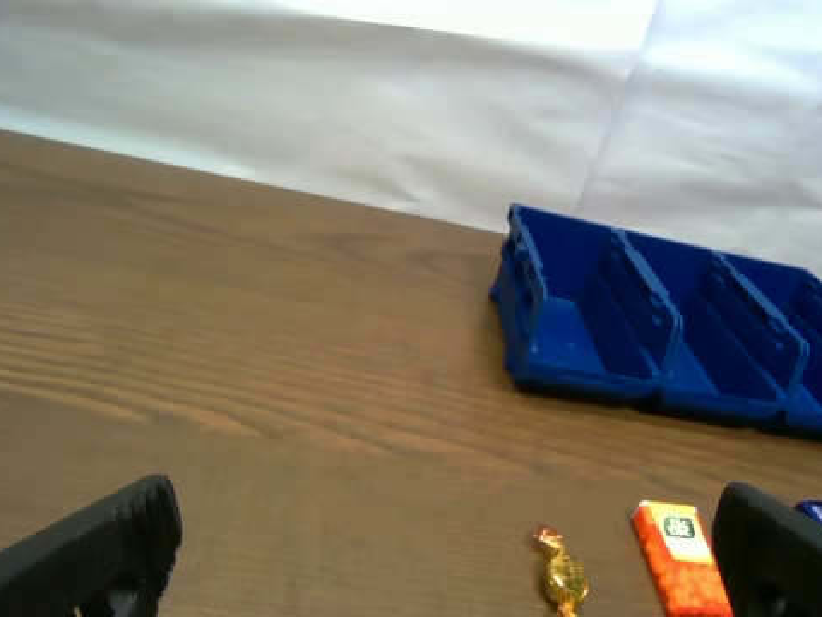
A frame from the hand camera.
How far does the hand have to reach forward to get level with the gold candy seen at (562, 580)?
The gold candy seen at (562, 580) lies ahead of the gripper tips, along the gripper axis, by 11.4 cm.
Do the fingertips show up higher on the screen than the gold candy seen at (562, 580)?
Yes.
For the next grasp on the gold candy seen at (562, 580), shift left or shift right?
Aligning the TCP with the gold candy seen at (562, 580) requires a shift to the right.
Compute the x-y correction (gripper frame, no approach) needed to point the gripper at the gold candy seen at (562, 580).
To line the gripper up with the gold candy seen at (562, 580) in its own frame, it should move 5.4 cm to the right and 16.2 cm down.
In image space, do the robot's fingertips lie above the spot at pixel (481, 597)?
Yes.
